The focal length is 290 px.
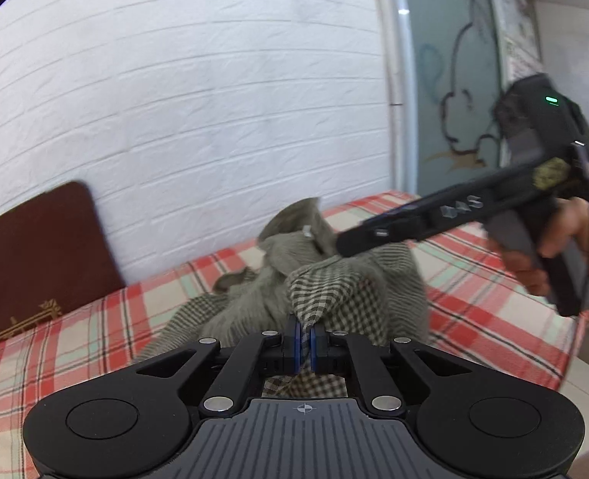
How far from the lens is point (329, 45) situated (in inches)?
22.72

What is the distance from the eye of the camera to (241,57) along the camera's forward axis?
1.633 feet

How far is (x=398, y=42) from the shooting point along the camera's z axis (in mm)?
649

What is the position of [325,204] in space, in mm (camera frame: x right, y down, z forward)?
(81, -91, 737)

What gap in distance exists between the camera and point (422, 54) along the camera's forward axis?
27.79 inches

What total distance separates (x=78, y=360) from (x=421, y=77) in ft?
3.611

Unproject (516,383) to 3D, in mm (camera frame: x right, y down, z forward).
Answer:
(61, 39, 53)

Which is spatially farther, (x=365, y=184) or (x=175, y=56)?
(x=365, y=184)

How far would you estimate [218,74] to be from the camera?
0.488 m

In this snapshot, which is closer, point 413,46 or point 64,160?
point 64,160

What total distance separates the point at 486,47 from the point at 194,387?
1.518 m

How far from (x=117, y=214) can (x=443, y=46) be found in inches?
43.29

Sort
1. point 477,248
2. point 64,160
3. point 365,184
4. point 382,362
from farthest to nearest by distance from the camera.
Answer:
point 365,184
point 477,248
point 64,160
point 382,362

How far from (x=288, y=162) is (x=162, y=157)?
283 mm

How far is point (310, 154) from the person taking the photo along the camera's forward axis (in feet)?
2.179

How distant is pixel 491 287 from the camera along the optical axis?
375mm

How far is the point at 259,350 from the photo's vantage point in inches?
3.38

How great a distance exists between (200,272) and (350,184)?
45.9 centimetres

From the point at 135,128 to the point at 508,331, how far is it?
683 mm

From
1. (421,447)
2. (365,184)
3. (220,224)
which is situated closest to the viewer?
(421,447)

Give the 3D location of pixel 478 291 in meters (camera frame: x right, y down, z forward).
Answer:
(0.288, 0.079, 0.376)

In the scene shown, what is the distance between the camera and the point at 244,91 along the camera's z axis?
0.531 metres

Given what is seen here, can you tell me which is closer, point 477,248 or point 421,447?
point 421,447
